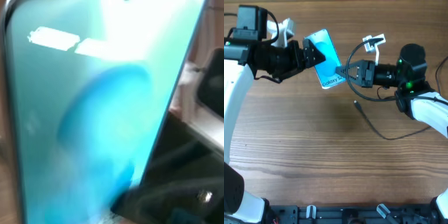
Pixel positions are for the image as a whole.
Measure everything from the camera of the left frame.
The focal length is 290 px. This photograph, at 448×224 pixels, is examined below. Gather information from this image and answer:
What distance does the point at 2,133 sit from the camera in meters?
0.33

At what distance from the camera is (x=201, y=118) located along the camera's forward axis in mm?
203

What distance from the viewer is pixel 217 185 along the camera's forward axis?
173 millimetres

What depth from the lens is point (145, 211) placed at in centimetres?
15.4

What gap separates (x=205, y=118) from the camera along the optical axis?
0.20 m

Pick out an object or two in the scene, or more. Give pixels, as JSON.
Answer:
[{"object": "screen", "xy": [97, 112]}]

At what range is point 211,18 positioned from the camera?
85.8 centimetres

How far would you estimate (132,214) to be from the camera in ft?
0.49

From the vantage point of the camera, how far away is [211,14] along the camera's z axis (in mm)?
861

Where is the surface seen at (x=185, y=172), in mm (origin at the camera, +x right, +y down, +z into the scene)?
(40, 34, 173)

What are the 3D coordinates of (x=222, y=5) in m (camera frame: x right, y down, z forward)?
(0.297, -0.294, 0.886)
